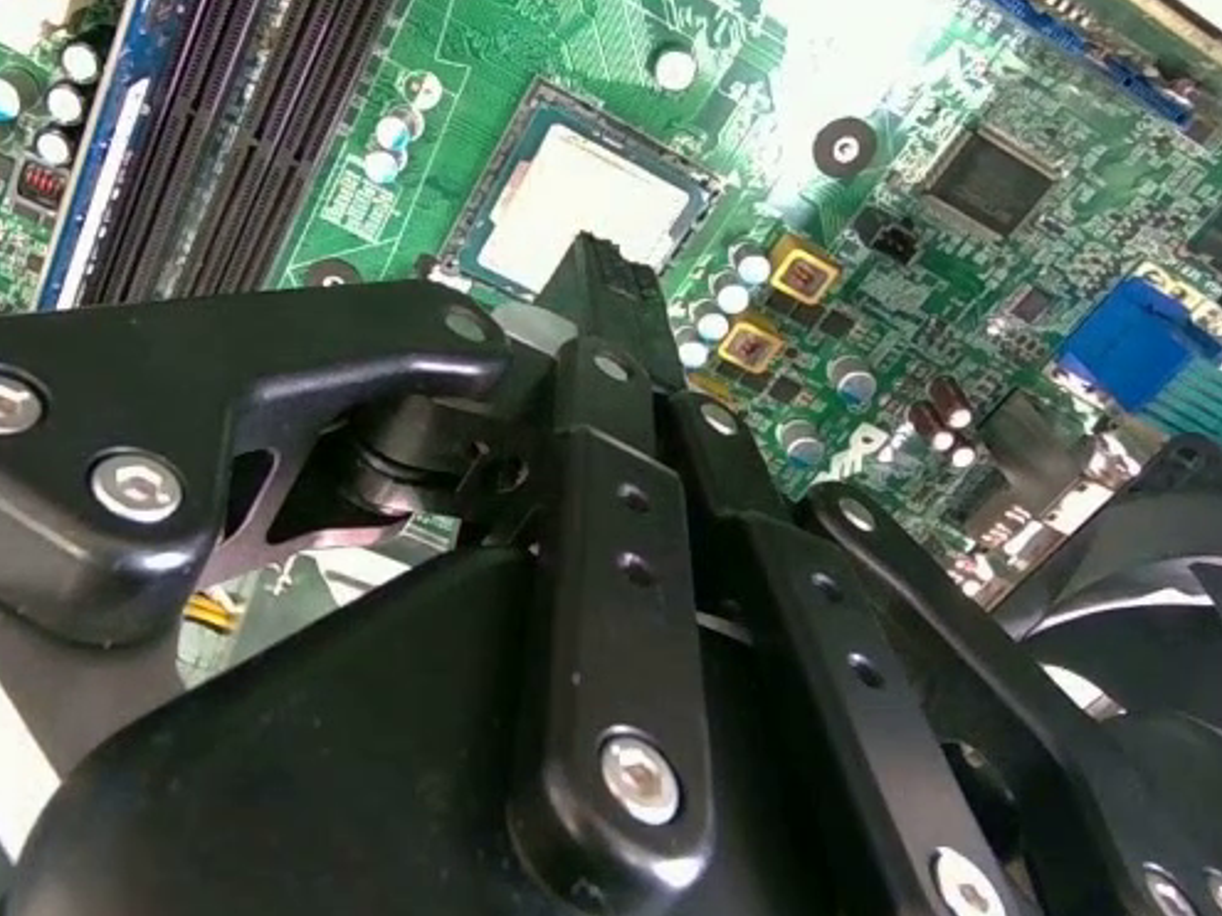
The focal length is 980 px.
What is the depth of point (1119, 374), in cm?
19.2
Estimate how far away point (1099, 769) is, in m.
0.094
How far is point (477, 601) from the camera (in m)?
0.080
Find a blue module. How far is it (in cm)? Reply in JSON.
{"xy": [1136, 349], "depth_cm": 19.0}
